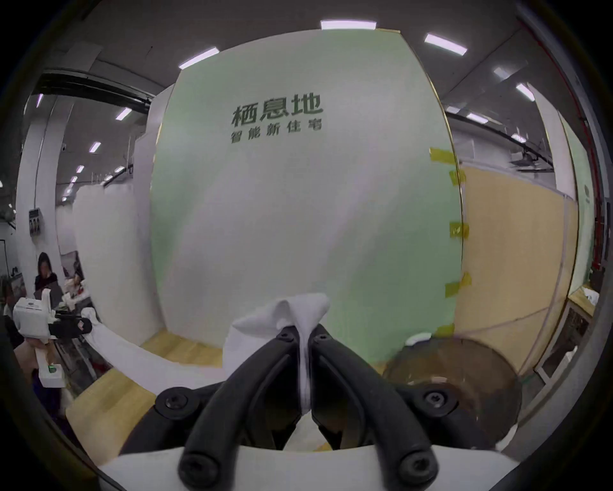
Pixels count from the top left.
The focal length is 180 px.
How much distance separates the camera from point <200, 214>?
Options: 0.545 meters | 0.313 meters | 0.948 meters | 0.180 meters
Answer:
0.545 meters
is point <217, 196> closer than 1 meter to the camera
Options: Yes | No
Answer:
Yes
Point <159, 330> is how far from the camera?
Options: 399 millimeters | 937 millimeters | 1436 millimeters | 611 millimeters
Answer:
611 millimeters
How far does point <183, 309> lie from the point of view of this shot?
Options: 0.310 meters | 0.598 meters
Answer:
0.598 meters
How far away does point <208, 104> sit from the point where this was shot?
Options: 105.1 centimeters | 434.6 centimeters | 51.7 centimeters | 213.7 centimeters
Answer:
51.7 centimeters
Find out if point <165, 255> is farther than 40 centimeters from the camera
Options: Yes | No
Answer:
Yes
